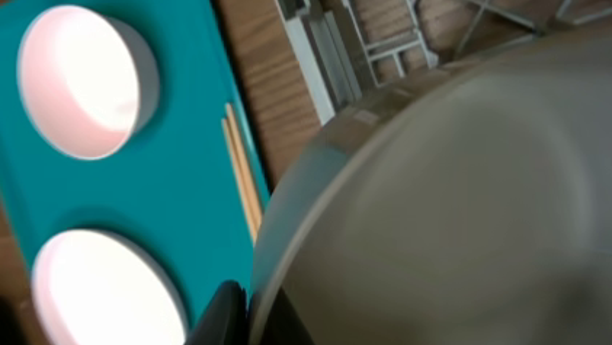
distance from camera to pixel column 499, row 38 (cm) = 29.3
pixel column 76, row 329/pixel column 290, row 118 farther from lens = pixel column 76, row 329
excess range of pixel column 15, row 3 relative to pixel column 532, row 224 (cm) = 23.7
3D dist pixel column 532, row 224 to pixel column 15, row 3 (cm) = 43.6
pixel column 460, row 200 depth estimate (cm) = 14.1
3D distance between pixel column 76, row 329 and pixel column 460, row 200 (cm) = 48.8
